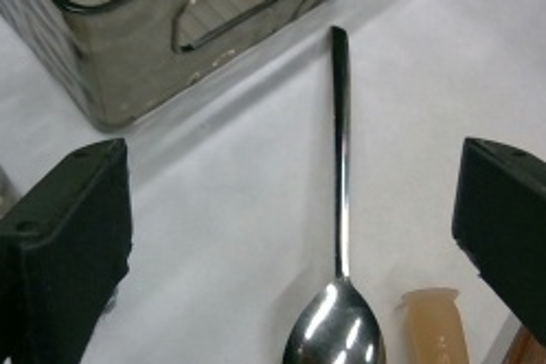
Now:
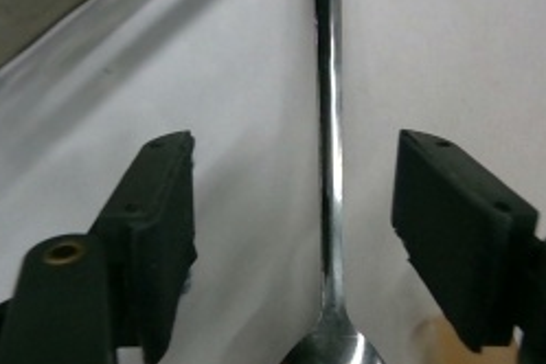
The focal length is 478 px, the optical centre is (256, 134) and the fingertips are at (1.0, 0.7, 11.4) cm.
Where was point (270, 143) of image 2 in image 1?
[302, 181]
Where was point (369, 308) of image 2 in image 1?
[364, 290]
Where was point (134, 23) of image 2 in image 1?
[221, 100]
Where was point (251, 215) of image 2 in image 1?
[288, 223]
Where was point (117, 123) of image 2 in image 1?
[206, 158]
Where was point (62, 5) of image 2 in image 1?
[180, 85]
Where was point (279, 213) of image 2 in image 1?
[308, 225]
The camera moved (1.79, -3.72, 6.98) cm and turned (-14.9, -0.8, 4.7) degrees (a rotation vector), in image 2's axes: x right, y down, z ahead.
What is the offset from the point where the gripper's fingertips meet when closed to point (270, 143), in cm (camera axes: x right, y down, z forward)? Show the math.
In image 1: (302, 181)
Lens distortion: small
Without the rotation = (302, 181) rotated by (14.9, 0.8, -4.7) degrees = (308, 52)
Shift in y = 52 - 143 = -91 px
Pixels from centre = 52 - 134 = -82 px
Depth = (focal length · move down - pixels from centre · move ahead) / shift = (478 · (-3.72) - (-82) · 6.98) / (-91) = (-1778.16 - (-572.36)) / (-91) = -1205.8 / (-91) = 13.3 cm
Right of the camera = (x - centre x) · depth / focal length = (270 - 256) · 13.3 / 478 = 0.4 cm
Down from the camera = (y - centre y) · depth / focal length = (143 - 134) · 13.3 / 478 = 0.3 cm
Offset = (right, down, depth) - fingertips = (0.4, 0.3, 13.3) - (1.0, 0.7, 11.4) = (-0.6, -0.4, 1.9) cm
Would the fingertips close on that exact spot? no
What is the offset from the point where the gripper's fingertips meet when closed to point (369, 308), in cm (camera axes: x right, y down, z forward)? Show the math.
In image 1: (364, 290)
Lens distortion: small
Without the rotation = (364, 290) rotated by (14.9, 0.8, -4.7) degrees = (373, 152)
Shift in y = 152 - 308 = -156 px
Pixels from centre = 152 - 134 = 18 px
Depth = (focal length · move down - pixels from centre · move ahead) / shift = (478 · (-3.72) - 18 · 6.98) / (-156) = (-1778.16 - 125.64) / (-156) = -1903.8 / (-156) = 12.2 cm
Right of the camera = (x - centre x) · depth / focal length = (369 - 256) · 12.2 / 478 = 2.9 cm
Down from the camera = (y - centre y) · depth / focal length = (308 - 134) · 12.2 / 478 = 4.4 cm
Offset = (right, down, depth) - fingertips = (2.9, 4.4, 12.2) - (1.0, 0.7, 11.4) = (1.9, 3.7, 0.8) cm
Would the fingertips close on that exact spot? no
